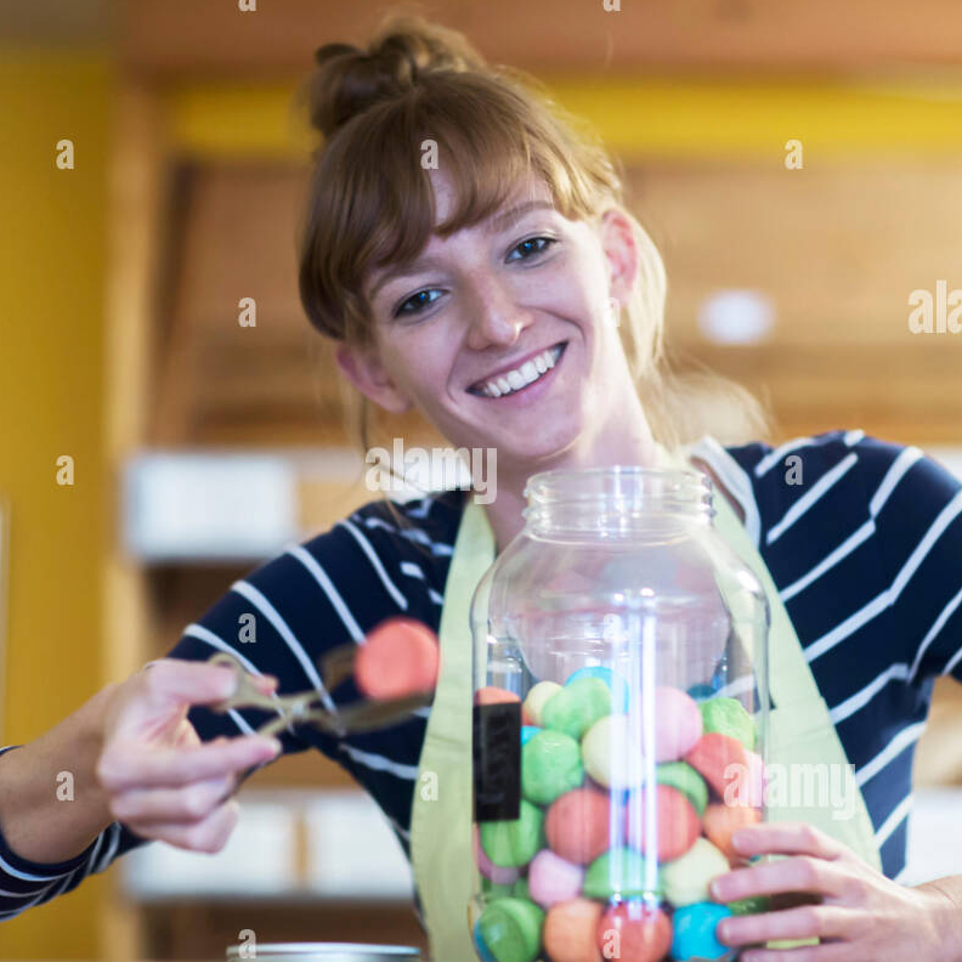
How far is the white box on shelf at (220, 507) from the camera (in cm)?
252.3
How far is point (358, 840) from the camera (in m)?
2.479
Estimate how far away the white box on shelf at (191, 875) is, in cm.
248.0
